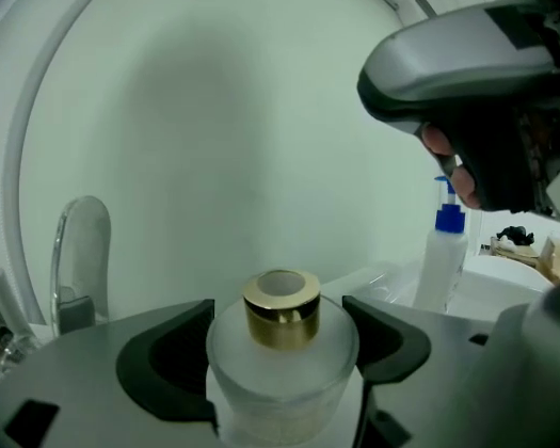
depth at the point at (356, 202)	0.35 m
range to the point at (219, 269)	0.24 m
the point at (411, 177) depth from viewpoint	0.48 m
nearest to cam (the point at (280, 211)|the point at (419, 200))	the point at (280, 211)
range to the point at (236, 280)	0.25 m
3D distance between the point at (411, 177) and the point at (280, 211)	0.55 m
